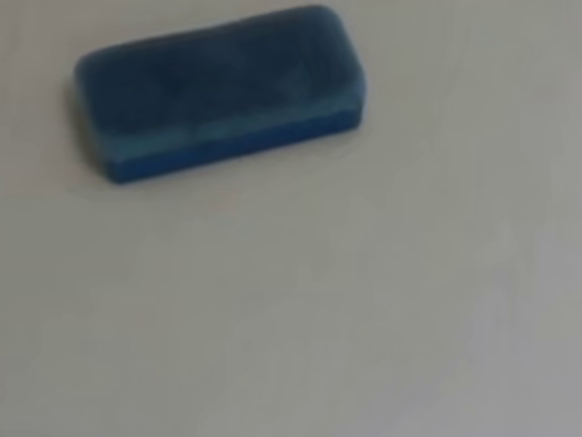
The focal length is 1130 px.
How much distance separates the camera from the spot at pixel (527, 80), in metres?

The spot at pixel (527, 80) sits about 0.500 m away.

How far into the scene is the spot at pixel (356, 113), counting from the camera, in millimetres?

Maybe 473 mm.

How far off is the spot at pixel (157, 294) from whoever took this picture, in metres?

The spot at pixel (157, 294) sits about 0.433 m away.

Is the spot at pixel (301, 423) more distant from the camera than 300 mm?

yes

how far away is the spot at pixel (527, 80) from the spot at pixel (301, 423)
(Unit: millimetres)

Around 195 mm, point to point.

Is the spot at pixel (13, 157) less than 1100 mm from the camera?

yes

